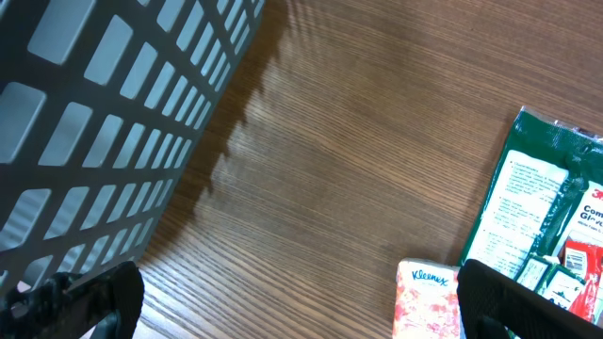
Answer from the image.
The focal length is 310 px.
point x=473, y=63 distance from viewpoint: 30.1 cm.
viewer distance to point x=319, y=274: 29.7 cm.
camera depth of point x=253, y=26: 28.9 cm.
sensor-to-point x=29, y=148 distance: 11.1 cm.
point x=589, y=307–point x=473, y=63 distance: 24.2 cm.
